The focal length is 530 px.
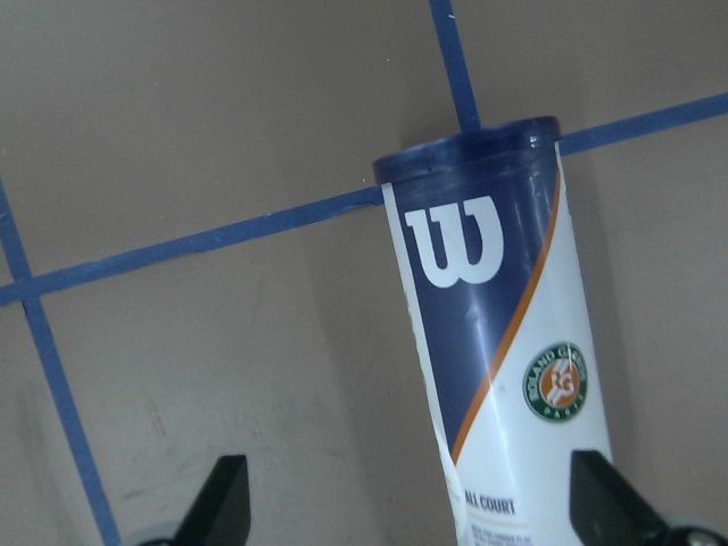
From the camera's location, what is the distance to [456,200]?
0.196 meters

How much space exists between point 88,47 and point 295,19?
99 mm

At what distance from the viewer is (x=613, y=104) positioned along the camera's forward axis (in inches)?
10.06

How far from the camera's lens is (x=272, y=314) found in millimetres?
269

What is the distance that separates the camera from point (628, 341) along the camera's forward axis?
0.892ft

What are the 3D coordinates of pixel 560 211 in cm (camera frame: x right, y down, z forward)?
(7.5, -2.5, 20.3)

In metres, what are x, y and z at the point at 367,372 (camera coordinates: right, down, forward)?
(0.001, 0.050, 0.273)

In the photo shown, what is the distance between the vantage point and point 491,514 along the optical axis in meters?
0.225

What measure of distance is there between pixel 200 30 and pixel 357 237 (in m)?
0.123

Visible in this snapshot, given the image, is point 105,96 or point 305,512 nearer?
point 105,96

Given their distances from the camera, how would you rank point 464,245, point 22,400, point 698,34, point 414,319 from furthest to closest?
point 22,400
point 698,34
point 414,319
point 464,245

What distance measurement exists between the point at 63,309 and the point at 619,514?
0.857ft

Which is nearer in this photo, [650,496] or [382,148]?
[382,148]

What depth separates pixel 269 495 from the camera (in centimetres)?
28.2

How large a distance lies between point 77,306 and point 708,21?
1.111 ft

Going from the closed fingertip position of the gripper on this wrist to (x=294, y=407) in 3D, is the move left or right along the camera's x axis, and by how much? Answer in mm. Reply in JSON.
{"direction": "left", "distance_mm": 49}

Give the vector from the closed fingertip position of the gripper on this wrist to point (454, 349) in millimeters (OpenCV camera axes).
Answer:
(23, -28, 50)

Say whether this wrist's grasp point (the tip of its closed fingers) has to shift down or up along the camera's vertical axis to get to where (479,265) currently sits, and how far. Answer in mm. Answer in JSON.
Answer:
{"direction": "up", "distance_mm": 61}

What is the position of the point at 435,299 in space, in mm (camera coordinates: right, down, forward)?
(28, 10, 209)

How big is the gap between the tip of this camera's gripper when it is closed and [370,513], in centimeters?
14.2

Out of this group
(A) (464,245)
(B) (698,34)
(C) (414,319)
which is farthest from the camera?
(B) (698,34)

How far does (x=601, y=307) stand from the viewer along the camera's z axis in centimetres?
26.9

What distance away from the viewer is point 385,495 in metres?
0.283

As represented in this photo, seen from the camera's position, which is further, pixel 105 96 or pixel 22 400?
pixel 22 400

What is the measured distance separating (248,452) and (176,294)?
0.299 ft

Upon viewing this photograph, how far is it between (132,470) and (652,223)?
11.68 inches

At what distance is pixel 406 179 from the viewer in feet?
0.663
